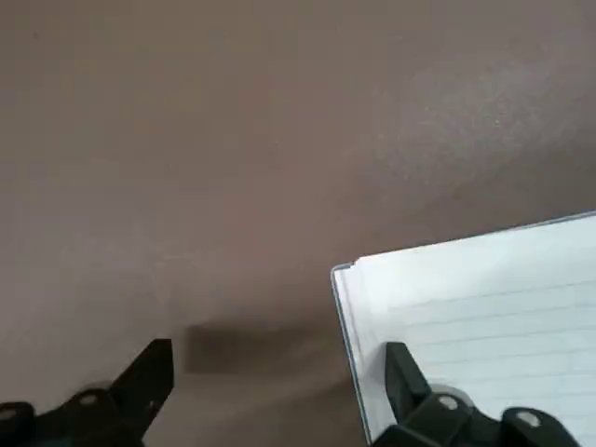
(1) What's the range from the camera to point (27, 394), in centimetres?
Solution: around 16.6 centimetres
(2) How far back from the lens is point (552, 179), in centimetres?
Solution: around 14.2 centimetres
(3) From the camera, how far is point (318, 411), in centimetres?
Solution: around 15.4 centimetres
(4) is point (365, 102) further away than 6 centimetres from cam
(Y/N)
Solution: Y
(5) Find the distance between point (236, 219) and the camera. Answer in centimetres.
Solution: around 15.7 centimetres
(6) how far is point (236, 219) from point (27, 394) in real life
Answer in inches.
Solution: around 5.0 inches
